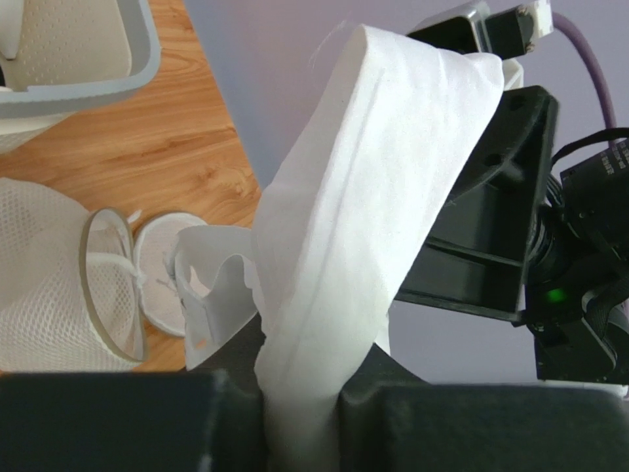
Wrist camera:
> Depth estimate for the spot at (x=567, y=130), please. Give it in inches.
20.9 in
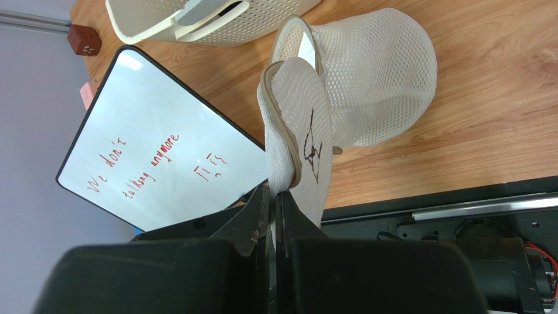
> Depth estimate for the spot at (x=96, y=85), please. Give it in inches.
29.8 in
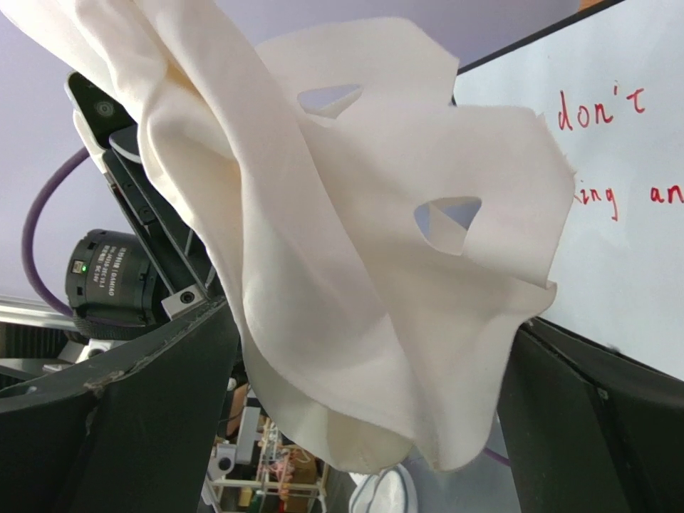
> Depth estimate for the spot at (x=440, y=30), please. Give it in inches.
25.0 in
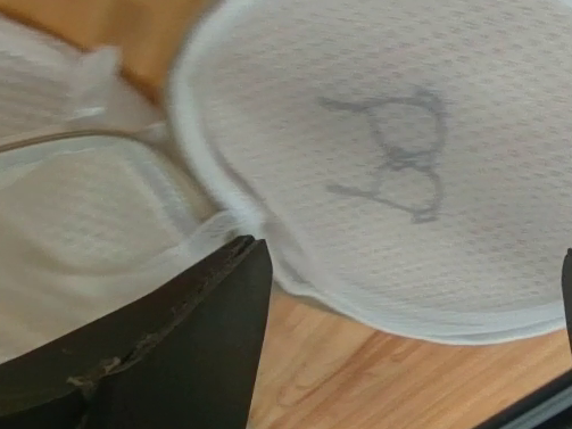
> Depth estimate for the spot at (x=243, y=372), please. Give it in inches.
5.3 in
